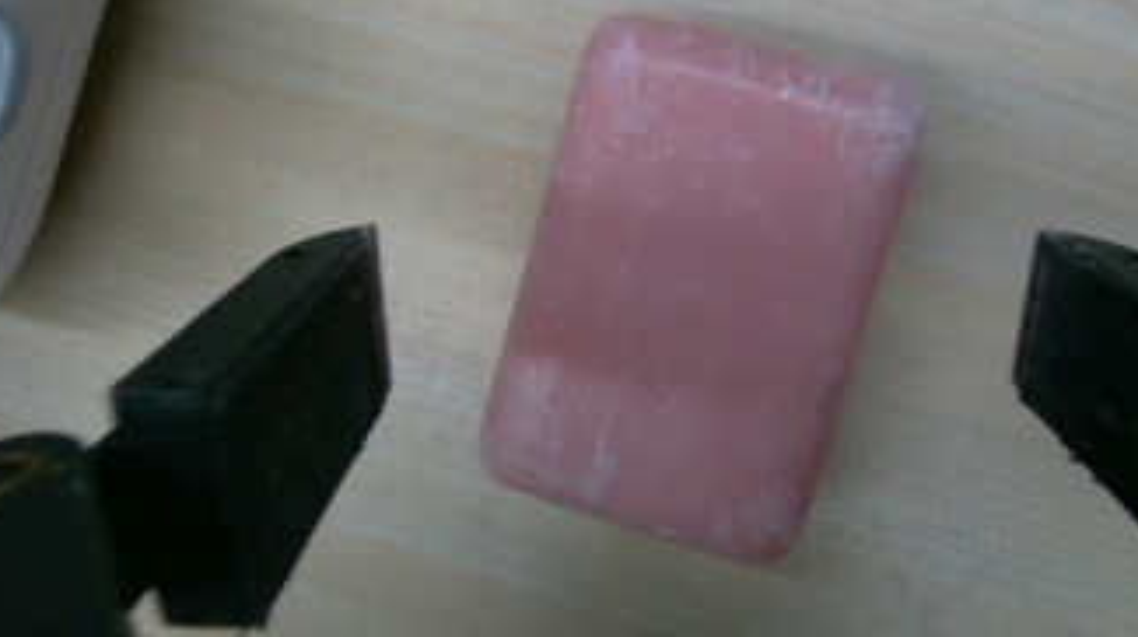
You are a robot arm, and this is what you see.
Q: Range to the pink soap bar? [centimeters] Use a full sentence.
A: From the viewpoint of this photo, the pink soap bar is 11.0cm away.
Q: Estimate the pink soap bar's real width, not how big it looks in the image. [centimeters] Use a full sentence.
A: Side to side, the width of the pink soap bar is about 4.9cm.
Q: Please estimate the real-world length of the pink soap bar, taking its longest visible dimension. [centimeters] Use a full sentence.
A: From one end to the other, the pink soap bar is roughly 7.3cm.
